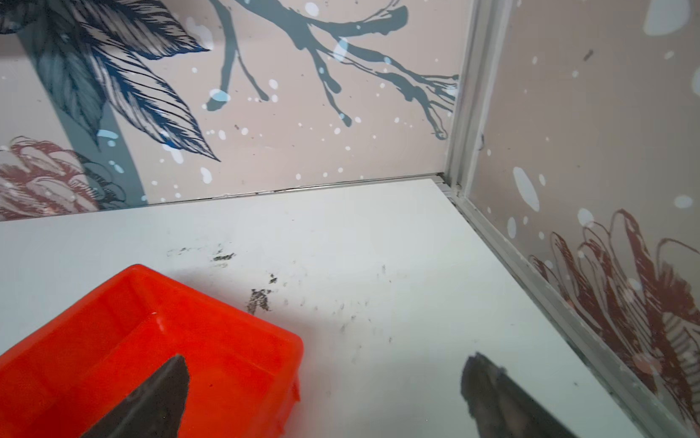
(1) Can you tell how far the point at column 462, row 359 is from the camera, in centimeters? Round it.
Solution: 26 centimeters
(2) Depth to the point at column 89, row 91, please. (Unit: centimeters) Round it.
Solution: 39 centimeters
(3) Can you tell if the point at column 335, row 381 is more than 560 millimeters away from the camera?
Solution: No
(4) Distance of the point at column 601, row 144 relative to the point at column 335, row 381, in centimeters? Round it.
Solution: 32 centimeters
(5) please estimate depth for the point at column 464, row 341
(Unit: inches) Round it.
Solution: 11 inches
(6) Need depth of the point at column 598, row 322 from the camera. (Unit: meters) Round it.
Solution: 0.33 meters
